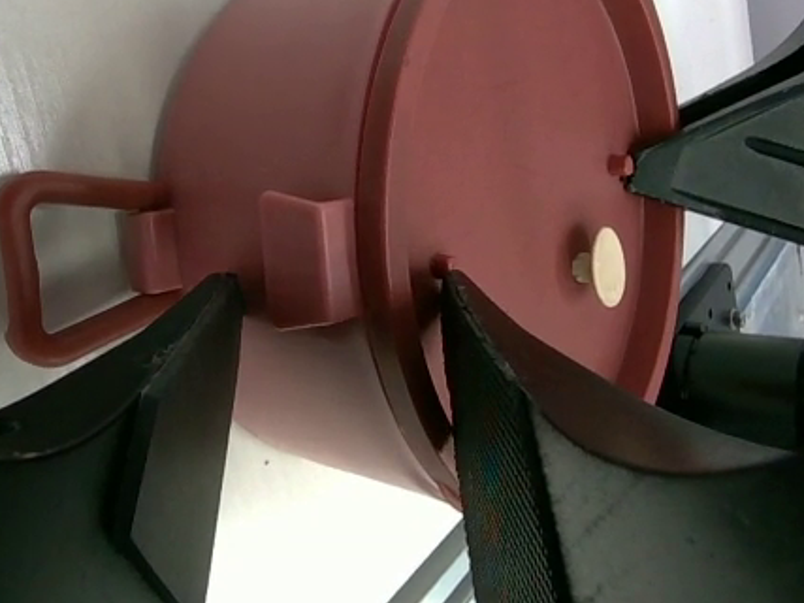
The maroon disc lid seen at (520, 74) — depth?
about 18 centimeters
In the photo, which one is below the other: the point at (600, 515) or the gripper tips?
the point at (600, 515)
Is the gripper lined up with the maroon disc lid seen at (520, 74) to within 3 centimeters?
no
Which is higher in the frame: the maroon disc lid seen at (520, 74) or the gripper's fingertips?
the maroon disc lid seen at (520, 74)
